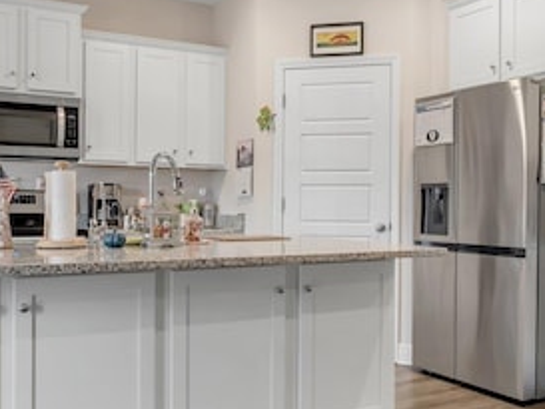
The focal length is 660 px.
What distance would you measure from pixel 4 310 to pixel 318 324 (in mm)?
1211

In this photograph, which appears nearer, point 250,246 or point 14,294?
point 14,294

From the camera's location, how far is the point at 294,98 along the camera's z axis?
492 centimetres

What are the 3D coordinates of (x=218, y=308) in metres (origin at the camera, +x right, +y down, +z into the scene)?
(-0.20, 0.40, 2.55)

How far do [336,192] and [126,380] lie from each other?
273 cm

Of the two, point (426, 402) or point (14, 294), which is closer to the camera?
point (14, 294)

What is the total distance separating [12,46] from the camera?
4.63 meters

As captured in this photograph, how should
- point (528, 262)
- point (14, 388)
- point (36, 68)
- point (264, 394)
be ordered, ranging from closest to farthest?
1. point (14, 388)
2. point (264, 394)
3. point (528, 262)
4. point (36, 68)

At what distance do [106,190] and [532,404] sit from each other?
3464 millimetres

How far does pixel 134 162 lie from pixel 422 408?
287cm

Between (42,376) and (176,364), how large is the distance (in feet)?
1.51

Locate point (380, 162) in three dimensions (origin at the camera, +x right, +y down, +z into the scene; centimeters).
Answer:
(79, -30, 471)

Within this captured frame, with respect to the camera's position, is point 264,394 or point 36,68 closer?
point 264,394

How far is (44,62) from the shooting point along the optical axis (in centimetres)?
475

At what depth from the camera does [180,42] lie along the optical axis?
5.43m

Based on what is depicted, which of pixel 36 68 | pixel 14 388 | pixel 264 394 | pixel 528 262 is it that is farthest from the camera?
pixel 36 68

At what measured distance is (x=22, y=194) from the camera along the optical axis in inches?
194

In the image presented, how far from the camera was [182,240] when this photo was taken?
3032 millimetres

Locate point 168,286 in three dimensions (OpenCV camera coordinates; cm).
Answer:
(-37, 30, 244)

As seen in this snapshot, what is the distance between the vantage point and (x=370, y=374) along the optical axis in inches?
114

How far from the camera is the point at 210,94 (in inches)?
214

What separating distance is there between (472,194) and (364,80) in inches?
50.6

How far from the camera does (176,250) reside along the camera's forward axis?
8.72ft
